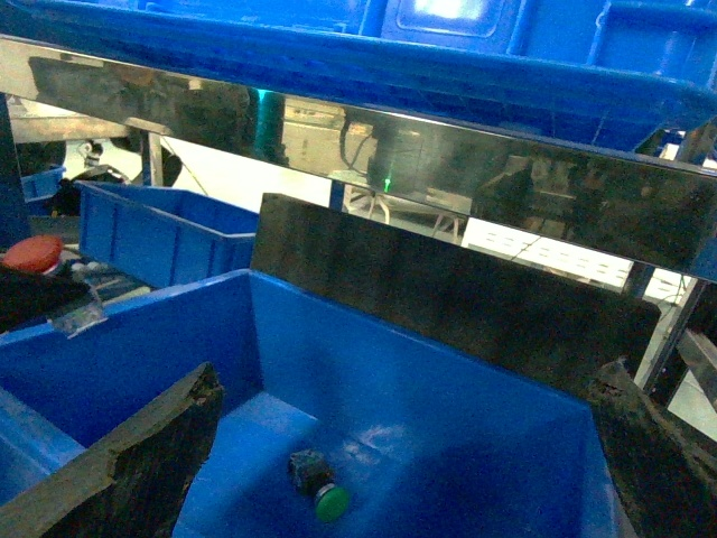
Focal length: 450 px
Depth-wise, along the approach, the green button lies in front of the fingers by 19.6 cm.
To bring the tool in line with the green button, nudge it left.
